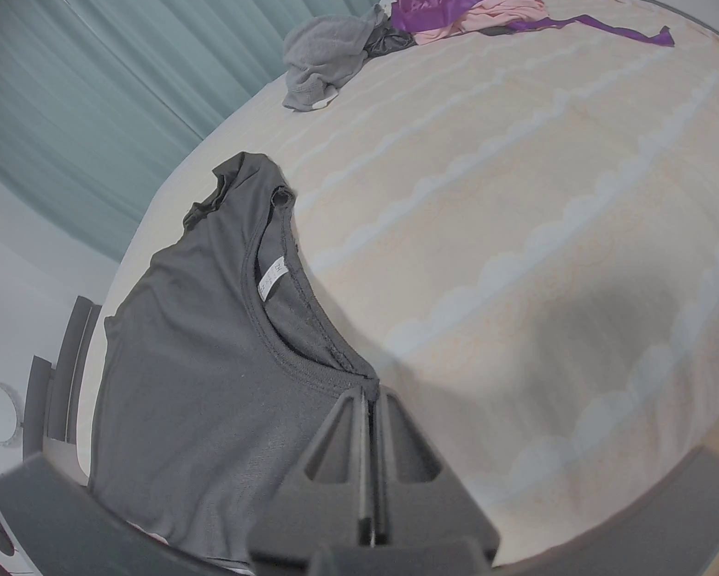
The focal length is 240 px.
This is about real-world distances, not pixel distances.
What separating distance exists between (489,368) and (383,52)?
50.7 centimetres

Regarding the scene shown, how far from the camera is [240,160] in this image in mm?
314

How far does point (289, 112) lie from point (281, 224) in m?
0.33

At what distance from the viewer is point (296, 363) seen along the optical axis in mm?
122

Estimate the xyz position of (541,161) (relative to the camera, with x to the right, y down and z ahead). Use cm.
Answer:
(11.0, -7.4, 10.8)

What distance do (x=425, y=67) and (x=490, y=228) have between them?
0.892ft

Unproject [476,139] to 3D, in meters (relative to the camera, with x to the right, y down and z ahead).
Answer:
(0.083, -0.104, 0.139)

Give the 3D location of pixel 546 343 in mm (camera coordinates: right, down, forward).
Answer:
(76, 24, 81)

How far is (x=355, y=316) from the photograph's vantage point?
0.424 ft

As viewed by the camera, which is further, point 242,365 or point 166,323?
point 166,323

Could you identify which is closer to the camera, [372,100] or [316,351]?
[316,351]

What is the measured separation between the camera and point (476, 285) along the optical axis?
10.5 centimetres

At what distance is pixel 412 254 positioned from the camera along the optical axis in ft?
0.42

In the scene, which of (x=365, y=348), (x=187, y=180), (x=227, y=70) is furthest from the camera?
(x=227, y=70)

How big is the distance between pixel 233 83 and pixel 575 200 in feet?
5.51

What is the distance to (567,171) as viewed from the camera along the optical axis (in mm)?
98

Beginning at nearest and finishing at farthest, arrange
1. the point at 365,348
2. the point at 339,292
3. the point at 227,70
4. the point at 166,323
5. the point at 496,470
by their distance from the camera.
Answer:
the point at 496,470 → the point at 365,348 → the point at 339,292 → the point at 166,323 → the point at 227,70

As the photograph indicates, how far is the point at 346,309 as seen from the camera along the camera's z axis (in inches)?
5.27

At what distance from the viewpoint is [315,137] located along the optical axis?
0.25m

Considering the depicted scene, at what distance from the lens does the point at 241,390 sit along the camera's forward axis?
13.6cm

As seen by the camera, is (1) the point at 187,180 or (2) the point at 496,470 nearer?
(2) the point at 496,470

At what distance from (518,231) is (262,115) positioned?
2.051 ft

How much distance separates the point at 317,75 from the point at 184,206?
384 mm
